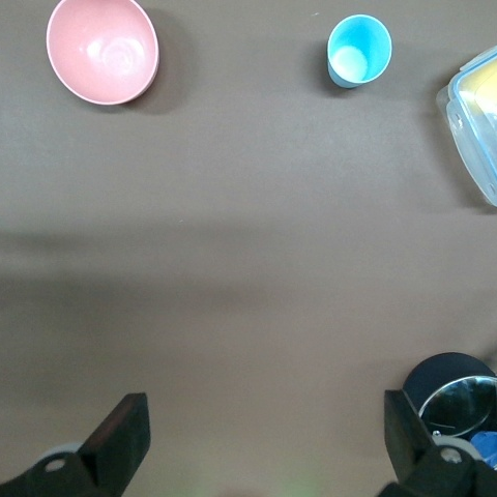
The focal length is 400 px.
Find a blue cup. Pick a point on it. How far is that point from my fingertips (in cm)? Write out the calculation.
Where the fingertips would meet: pixel (268, 396), depth ≈ 16.4 cm
Blue cup: pixel (359, 46), depth ≈ 53.0 cm
Ahead = object depth - fingertip depth = 53.0 - 16.4 = 36.6 cm
Right of the fingertips ≈ 9.8 cm
Down from the fingertips ≈ -33.2 cm
Straight-line distance = sqrt(ahead^2 + right^2 + down^2) = sqrt(36.6^2 + 9.8^2 + (-33.2)^2) = 50.4 cm
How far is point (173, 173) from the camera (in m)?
0.57
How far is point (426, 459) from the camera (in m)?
0.10
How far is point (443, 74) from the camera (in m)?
0.55
